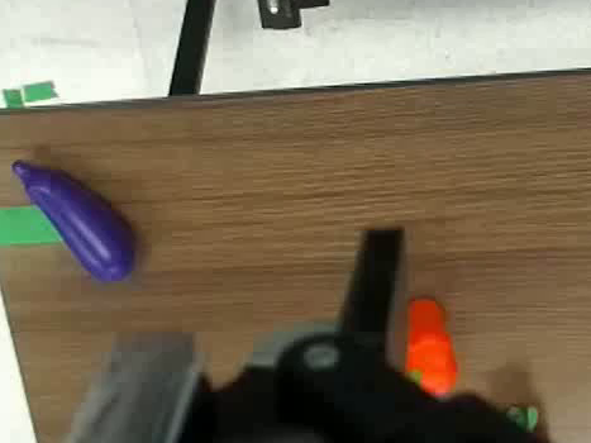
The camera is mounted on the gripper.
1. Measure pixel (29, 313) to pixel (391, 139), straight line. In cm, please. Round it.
about 26 cm
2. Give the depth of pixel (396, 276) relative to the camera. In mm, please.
about 141 mm
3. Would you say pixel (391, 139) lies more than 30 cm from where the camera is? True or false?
true
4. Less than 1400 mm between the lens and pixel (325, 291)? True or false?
true
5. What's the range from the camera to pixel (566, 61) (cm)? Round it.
about 118 cm
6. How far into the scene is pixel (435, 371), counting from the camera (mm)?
about 519 mm
